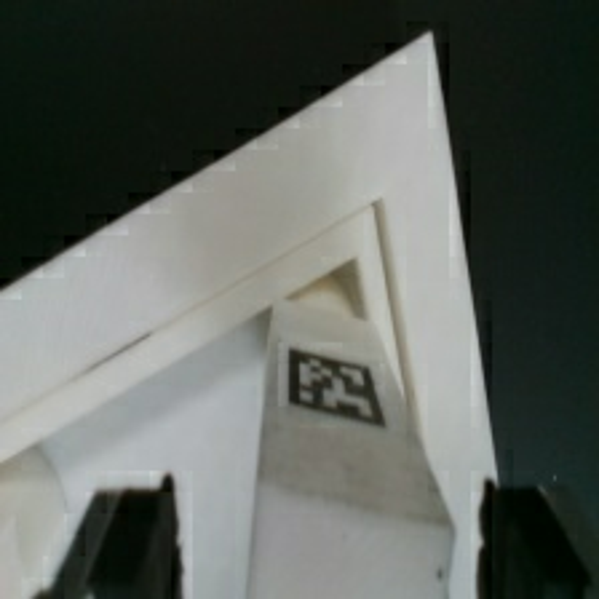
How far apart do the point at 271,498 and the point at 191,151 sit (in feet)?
0.33

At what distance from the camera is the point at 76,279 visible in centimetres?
12.2

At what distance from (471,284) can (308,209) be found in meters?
0.07

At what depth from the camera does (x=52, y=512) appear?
0.490 ft

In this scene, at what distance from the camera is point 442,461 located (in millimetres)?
131

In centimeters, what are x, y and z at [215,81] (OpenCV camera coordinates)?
(-3.0, -4.1, 14.3)

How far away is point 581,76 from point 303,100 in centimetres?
9.6

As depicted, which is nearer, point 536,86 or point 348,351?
point 348,351

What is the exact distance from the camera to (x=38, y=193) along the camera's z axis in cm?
14.6

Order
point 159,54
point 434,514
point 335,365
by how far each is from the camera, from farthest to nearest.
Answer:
point 159,54 → point 335,365 → point 434,514

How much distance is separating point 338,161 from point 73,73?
9.2cm

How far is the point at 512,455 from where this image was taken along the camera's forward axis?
16.2cm

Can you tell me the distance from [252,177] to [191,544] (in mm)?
88

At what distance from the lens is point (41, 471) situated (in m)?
0.15

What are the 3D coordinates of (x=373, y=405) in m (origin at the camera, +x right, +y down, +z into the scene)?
(0.014, 0.013, 0.087)

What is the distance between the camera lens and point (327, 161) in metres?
0.12

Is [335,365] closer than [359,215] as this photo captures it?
Yes

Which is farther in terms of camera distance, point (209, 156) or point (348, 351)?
point (209, 156)

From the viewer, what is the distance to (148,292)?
122mm

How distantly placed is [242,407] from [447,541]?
103mm

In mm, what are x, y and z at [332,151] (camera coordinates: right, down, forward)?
(8, -23, 118)

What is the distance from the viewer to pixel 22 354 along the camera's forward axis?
0.407ft

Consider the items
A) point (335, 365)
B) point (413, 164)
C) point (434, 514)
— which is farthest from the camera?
point (413, 164)
